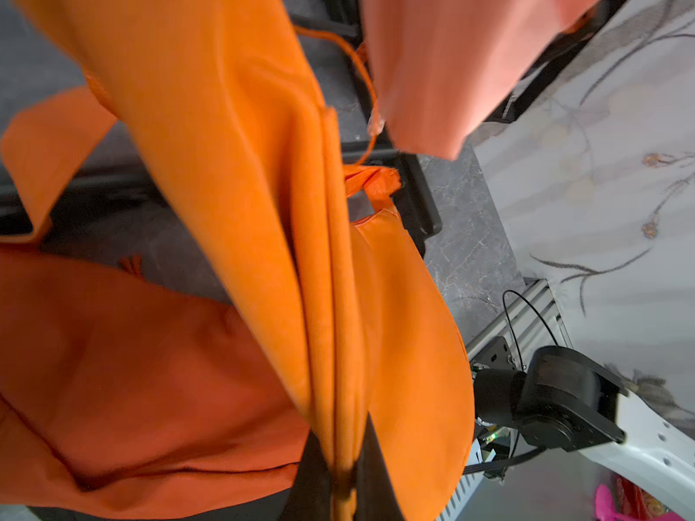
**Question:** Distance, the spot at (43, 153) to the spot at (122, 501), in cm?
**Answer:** 18.3 cm

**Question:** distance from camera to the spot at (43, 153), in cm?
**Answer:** 16.1 cm

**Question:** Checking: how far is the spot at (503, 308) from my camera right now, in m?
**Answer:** 0.500 m

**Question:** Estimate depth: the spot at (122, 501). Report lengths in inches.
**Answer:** 6.0 in

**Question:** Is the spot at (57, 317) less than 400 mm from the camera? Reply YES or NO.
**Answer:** YES

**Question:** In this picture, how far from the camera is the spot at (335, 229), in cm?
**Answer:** 7.6 cm

